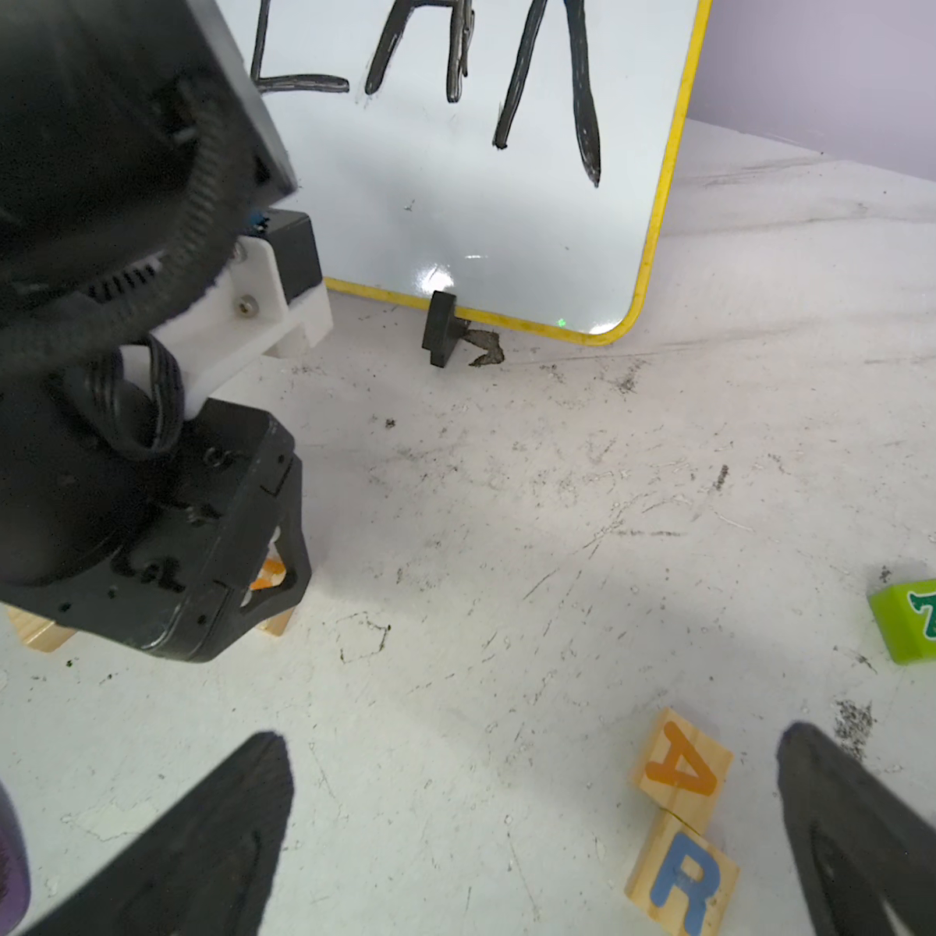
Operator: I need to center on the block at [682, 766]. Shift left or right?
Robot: For the block at [682, 766], it's right.
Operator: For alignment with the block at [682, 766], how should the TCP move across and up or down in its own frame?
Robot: Move 59mm right and 102mm down.
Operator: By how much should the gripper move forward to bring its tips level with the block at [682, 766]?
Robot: About 69mm.
